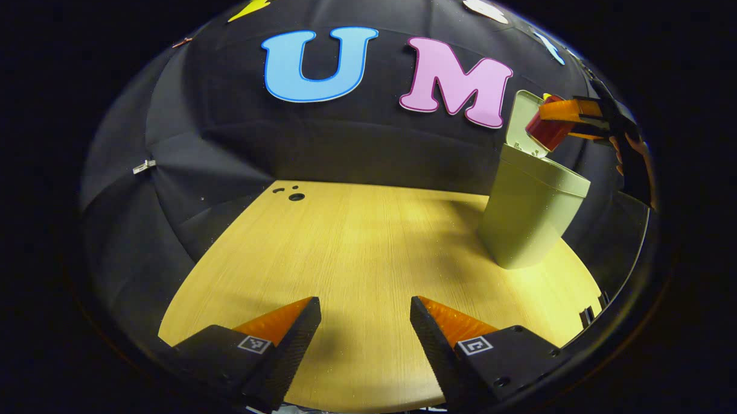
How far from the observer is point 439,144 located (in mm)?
562

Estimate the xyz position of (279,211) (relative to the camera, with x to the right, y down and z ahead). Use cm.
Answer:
(-26.1, 1.2, 52.3)

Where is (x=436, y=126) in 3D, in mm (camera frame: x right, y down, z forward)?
(209, -280, 520)

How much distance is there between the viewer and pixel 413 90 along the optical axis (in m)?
0.444

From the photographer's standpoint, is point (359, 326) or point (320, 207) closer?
point (359, 326)

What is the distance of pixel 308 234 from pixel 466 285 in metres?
0.378

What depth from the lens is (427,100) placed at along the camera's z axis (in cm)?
46.0

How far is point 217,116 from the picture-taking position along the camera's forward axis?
17.08 inches

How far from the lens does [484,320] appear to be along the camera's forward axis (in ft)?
0.786

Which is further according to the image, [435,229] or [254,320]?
[435,229]

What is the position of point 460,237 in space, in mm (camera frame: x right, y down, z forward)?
(248, 91, 474)

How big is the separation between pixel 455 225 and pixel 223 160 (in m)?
0.823

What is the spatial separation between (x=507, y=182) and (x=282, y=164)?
0.675 meters

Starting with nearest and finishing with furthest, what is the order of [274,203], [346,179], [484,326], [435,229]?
[484,326] < [435,229] < [274,203] < [346,179]

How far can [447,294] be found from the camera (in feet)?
1.007

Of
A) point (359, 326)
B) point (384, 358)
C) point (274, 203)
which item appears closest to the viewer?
point (384, 358)

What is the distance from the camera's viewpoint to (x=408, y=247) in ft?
1.408

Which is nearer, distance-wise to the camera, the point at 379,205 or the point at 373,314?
the point at 373,314

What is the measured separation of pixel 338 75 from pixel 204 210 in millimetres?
704

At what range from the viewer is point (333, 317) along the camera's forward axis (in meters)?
0.254

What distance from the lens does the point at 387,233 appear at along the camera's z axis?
0.475 meters

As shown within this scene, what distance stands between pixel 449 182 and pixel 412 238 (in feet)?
1.131

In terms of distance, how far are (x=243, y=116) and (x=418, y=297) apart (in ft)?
2.256
